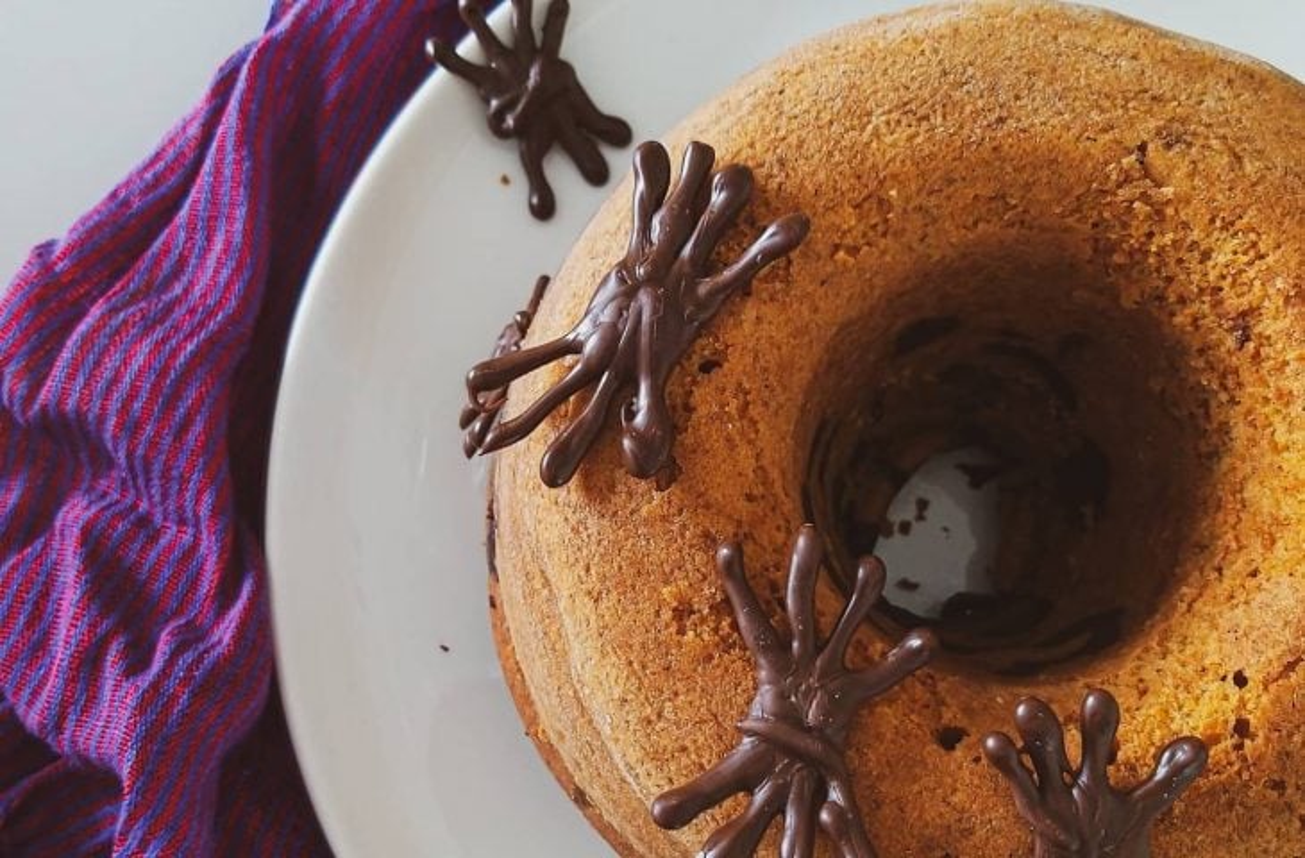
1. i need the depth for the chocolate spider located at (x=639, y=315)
~0.436 m
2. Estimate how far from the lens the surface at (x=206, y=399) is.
~0.547 m
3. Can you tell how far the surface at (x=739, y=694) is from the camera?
~0.436 m
